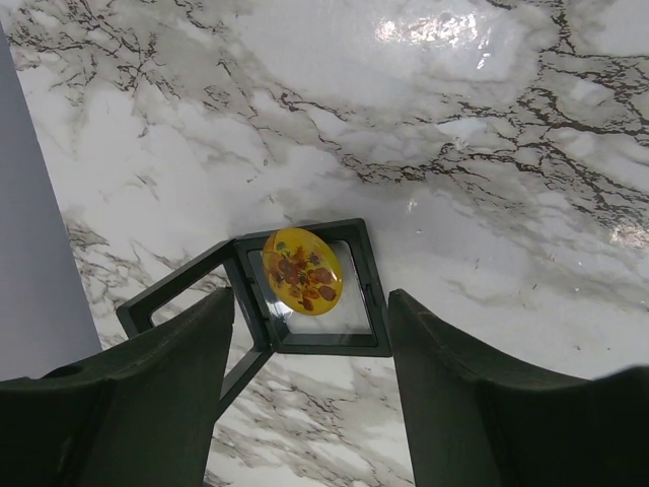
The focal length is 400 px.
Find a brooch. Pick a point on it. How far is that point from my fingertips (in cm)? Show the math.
Where the fingertips would meet: at (310, 298), depth ≈ 14.9 cm
Brooch: at (302, 269), depth ≈ 18.2 cm
Forward = object depth − fingertip depth = 18.2 − 14.9 = 3.3 cm
Right of the fingertips ≈ -0.5 cm
Down from the fingertips ≈ -0.9 cm
Straight-line distance = √(forward² + right² + down²) = √(3.3² + (-0.5)² + (-0.9)²) = 3.5 cm
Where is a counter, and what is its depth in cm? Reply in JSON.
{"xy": [455, 151], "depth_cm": 14.9}
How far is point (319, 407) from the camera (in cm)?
24.3
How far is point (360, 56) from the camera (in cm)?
14.9
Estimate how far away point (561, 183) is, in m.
0.140
